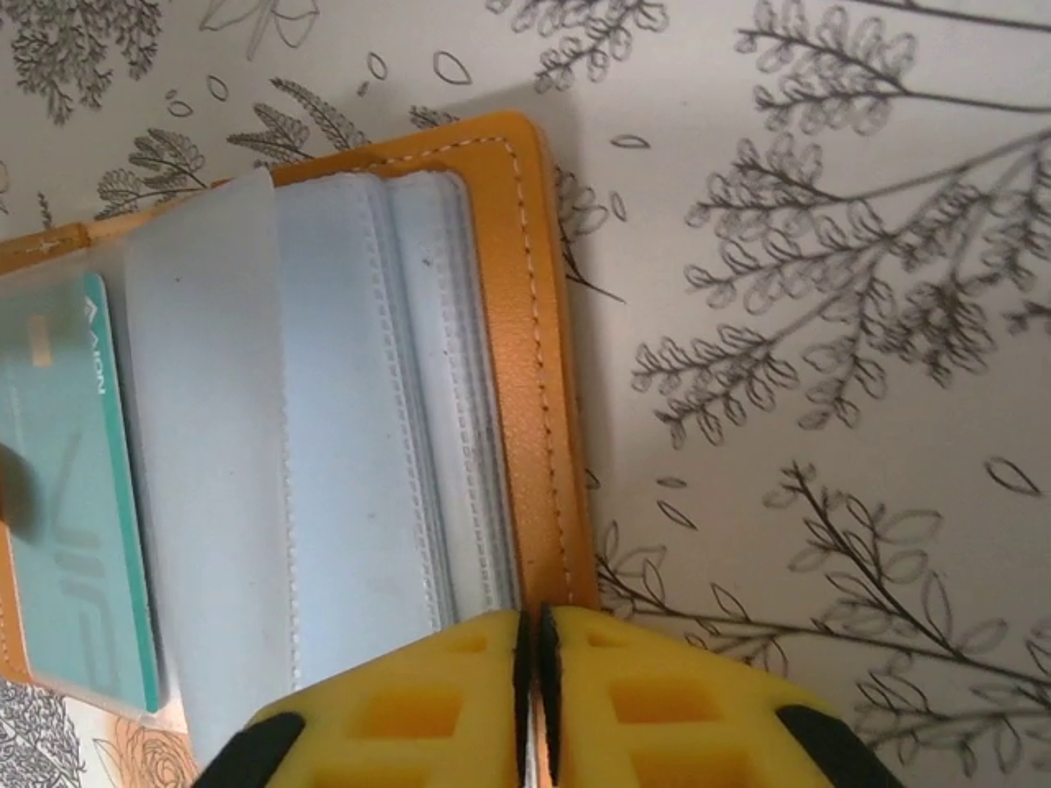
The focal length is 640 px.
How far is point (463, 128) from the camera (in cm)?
8.2
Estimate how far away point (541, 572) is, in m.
0.090
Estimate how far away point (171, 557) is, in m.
0.114
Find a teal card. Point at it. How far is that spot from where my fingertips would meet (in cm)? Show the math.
Where the fingertips would meet: pixel (538, 637), depth ~ 9.3 cm
Teal card: pixel (71, 516), depth ~ 13.0 cm
Forward = object depth - fingertip depth = 13.0 - 9.3 = 3.7 cm
Right of the fingertips ~ -9.6 cm
Down from the fingertips ~ -1.0 cm
Distance = sqrt(forward**2 + right**2 + down**2) = sqrt(3.7**2 + (-9.6)**2 + (-1.0)**2) = 10.3 cm
